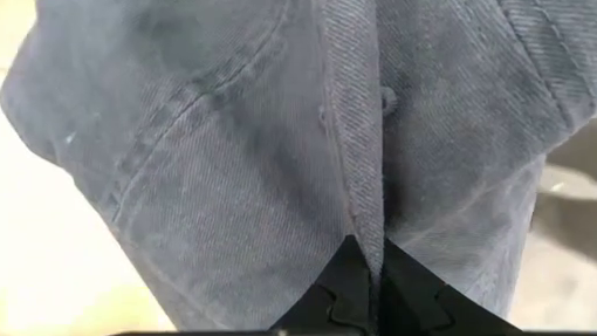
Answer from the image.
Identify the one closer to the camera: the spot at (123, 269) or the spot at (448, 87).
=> The spot at (448, 87)
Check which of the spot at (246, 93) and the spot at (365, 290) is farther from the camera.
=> The spot at (246, 93)
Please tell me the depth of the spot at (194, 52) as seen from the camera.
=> 12.1 cm
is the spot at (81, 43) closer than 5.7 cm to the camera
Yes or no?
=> No
